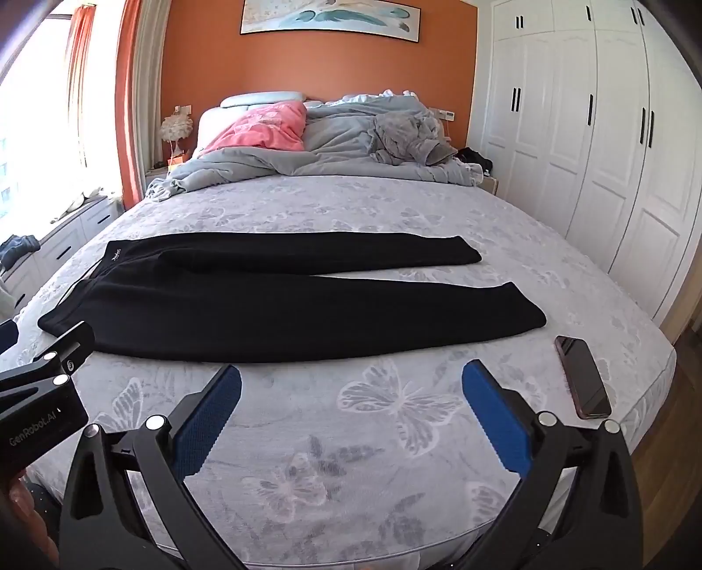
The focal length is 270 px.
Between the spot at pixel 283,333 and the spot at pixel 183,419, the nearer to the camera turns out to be the spot at pixel 183,419.
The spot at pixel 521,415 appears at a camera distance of 7 centimeters.
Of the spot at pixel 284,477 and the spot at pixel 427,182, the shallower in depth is the spot at pixel 284,477.
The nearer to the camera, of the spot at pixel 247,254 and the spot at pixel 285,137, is the spot at pixel 247,254.
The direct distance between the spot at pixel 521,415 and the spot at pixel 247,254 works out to 46 centimeters.
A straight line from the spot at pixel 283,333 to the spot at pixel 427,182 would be 115 centimeters long.
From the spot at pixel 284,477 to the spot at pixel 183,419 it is 18 centimeters.
